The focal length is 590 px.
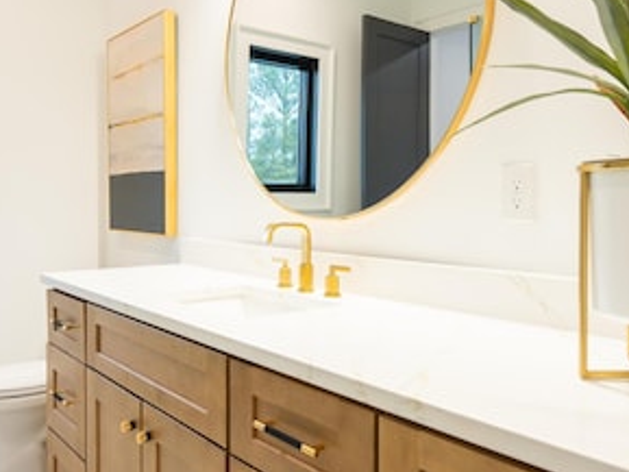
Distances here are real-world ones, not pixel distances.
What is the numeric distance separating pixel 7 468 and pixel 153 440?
1231 mm

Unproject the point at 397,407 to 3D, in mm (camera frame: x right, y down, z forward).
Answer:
(104, 215, 792)

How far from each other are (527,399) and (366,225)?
0.86 meters

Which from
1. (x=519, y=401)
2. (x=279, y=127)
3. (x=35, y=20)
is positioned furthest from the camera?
(x=35, y=20)

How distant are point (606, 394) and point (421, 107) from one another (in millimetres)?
816

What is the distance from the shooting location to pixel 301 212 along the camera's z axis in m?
1.80

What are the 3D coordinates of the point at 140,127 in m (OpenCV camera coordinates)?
(-0.76, -0.48, 2.51)

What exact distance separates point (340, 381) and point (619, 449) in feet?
1.16

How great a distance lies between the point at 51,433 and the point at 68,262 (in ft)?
3.54

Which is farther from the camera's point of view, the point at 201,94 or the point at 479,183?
the point at 201,94

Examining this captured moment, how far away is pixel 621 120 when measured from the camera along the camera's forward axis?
1.09 meters

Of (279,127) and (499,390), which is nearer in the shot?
(499,390)

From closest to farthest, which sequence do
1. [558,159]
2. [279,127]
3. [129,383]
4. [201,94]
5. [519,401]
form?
[519,401] → [558,159] → [129,383] → [279,127] → [201,94]

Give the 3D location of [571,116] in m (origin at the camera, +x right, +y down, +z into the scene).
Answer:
(0.50, -0.24, 1.15)

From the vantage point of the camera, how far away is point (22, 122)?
8.58ft

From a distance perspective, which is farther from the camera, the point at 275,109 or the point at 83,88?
the point at 83,88

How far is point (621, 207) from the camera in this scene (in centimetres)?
80

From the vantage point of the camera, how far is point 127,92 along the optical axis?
2598mm

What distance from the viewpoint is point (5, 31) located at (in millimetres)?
2526

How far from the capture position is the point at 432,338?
43.3 inches

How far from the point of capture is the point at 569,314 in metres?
1.13

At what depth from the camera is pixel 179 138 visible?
2.33 metres

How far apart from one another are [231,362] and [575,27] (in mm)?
905
